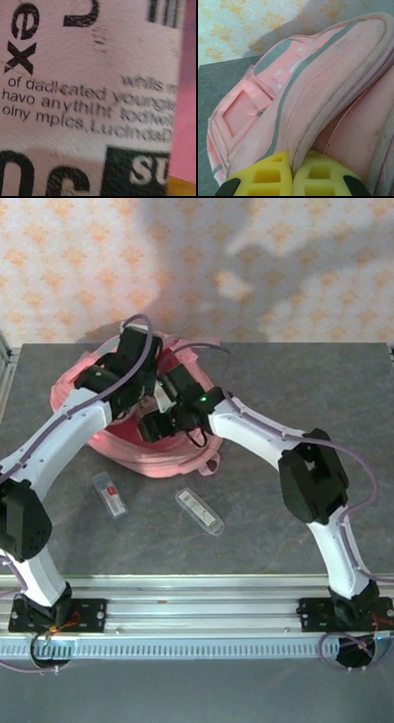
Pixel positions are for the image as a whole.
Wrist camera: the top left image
The gripper-frame move from the fingertips to the printed white pack located at (77,106) is 2 mm to the right, 44 mm up and 15 mm back.
